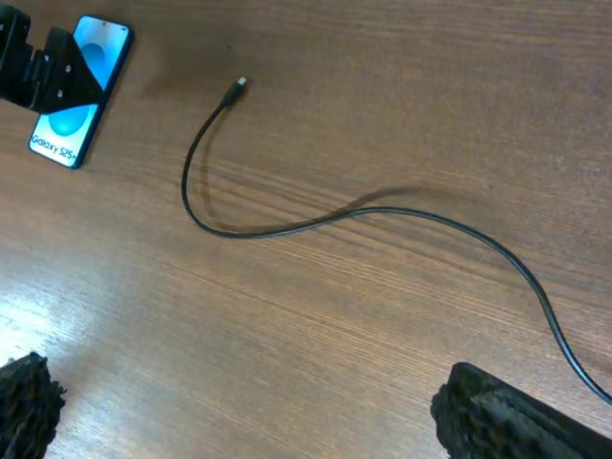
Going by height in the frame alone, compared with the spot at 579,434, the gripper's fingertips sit higher.
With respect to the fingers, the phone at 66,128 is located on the left.
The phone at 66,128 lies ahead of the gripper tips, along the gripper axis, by 0.363 m.
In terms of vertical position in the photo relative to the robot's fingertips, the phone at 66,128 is further up.
